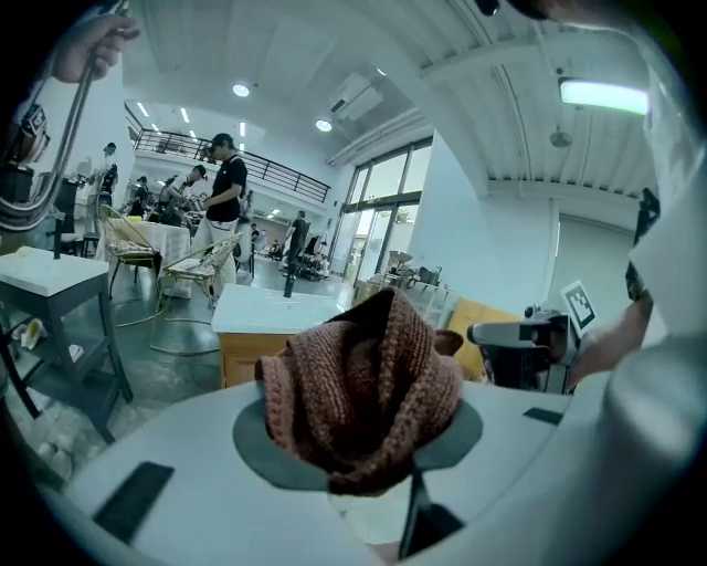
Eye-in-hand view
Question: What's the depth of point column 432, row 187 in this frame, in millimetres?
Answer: That's 2672 millimetres.

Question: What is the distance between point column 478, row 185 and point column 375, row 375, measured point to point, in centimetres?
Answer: About 282.3 centimetres, straight-line.

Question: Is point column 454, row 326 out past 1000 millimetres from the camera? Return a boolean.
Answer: True

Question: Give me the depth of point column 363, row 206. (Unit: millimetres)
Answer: That's 4411 millimetres.

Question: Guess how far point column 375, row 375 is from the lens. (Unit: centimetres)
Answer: The depth is 7.5 centimetres.

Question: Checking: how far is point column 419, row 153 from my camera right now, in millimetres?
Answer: Maybe 3304 millimetres.

